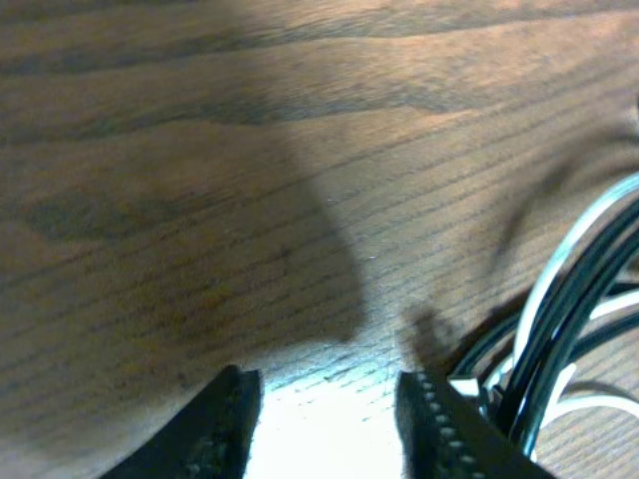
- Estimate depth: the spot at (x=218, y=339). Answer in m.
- about 0.104 m
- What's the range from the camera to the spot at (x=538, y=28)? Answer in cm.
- about 11.7 cm
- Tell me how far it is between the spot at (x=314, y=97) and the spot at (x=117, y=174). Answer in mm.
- about 48 mm
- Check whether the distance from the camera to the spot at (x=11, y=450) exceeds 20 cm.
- no
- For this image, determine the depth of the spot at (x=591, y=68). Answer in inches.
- about 4.8 in
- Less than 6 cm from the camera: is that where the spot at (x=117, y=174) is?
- no
